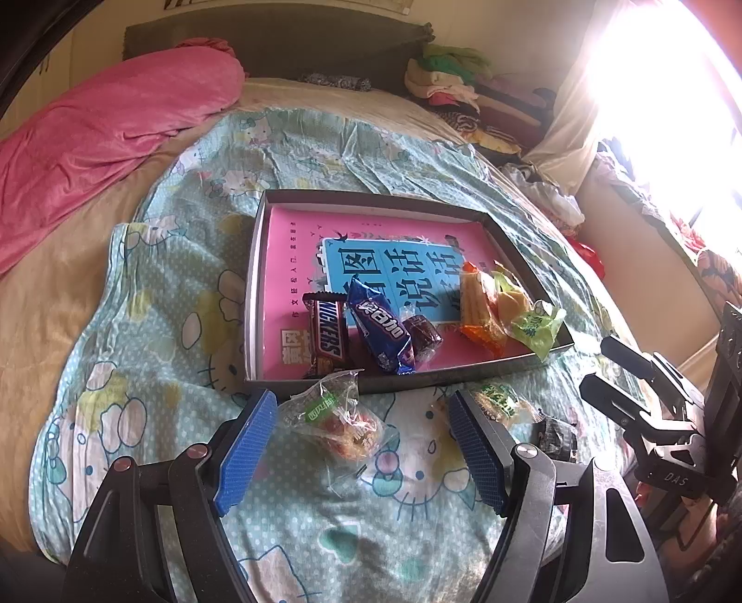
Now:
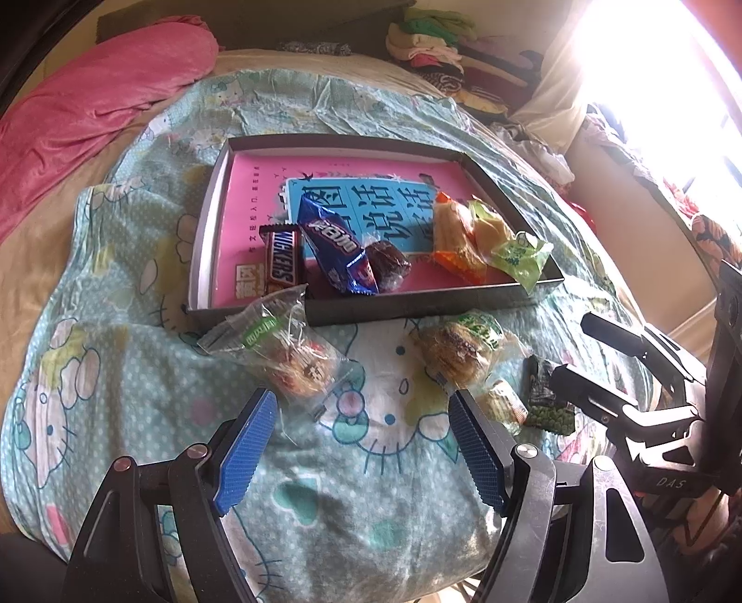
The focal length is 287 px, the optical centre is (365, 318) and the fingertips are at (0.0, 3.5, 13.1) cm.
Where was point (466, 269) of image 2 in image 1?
[489, 341]
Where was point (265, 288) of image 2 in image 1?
[313, 358]
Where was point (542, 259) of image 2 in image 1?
[555, 328]
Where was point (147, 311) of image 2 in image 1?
[195, 369]
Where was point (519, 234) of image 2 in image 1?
[537, 303]
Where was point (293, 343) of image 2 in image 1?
[350, 419]
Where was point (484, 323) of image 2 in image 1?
[503, 393]
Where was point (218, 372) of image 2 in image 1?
[273, 436]
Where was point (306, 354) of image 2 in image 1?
[360, 428]
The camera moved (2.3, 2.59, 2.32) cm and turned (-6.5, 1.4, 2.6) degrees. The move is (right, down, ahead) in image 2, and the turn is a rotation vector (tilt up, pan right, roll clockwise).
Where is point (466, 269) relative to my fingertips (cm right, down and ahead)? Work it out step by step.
Same point in image 1: (489, 341)
Lens distortion: too large to triangulate
Estimated depth ≈ 21.0 cm
Right of the camera ≈ 7.8 cm
Down from the camera ≈ -3.7 cm
Offset = (right, down, depth) − fingertips = (7.8, -3.7, 21.0) − (0.0, 3.5, 13.1) = (7.8, -7.2, 7.9) cm
Between the fingers? no
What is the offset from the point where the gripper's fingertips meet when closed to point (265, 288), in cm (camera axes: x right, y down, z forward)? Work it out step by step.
Same point in image 1: (313, 358)
Lens distortion: too large to triangulate
Estimated depth ≈ 16.5 cm
Right of the camera ≈ -6.0 cm
Down from the camera ≈ -1.8 cm
Offset = (right, down, depth) − fingertips = (-6.0, -1.8, 16.5) − (0.0, 3.5, 13.1) = (-6.0, -5.3, 3.4) cm
Between the fingers? no
